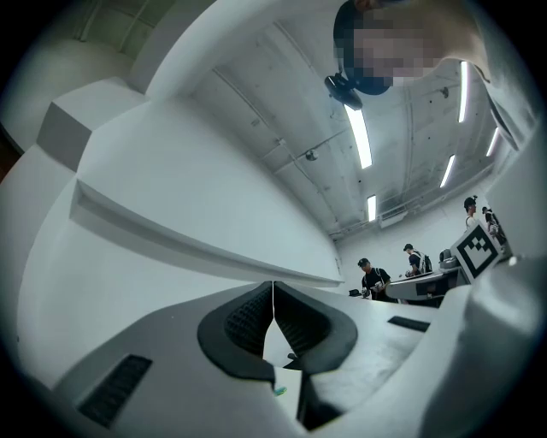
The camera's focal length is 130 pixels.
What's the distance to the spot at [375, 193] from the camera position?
Somewhere near 3.17 m.
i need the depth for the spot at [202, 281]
0.76 m.
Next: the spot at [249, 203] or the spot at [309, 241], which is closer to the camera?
The spot at [249, 203] is nearer.
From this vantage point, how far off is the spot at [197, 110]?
Looks like 1.14 m.
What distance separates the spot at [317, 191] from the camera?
Approximately 2.67 m.
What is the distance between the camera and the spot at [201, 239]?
Close to 0.73 m.
